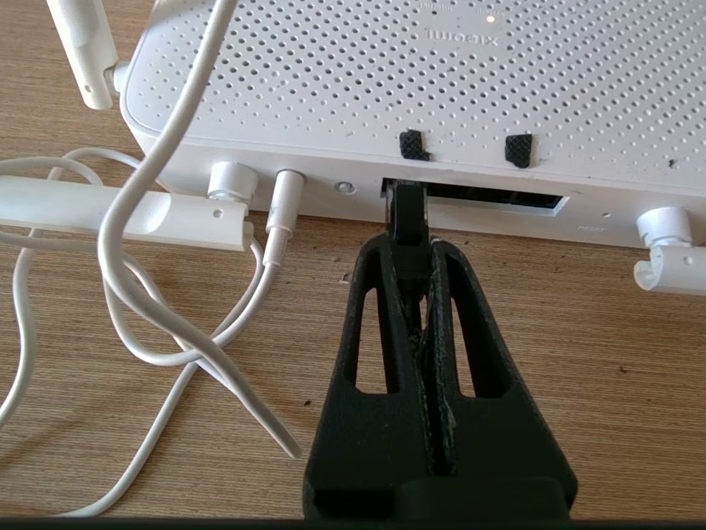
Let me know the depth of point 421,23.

Around 14.8 cm.

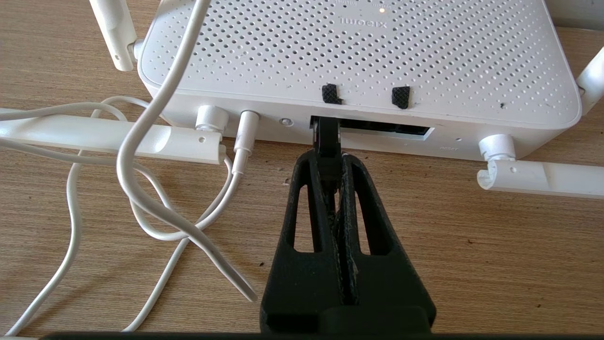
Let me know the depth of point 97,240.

Around 13.3 cm.

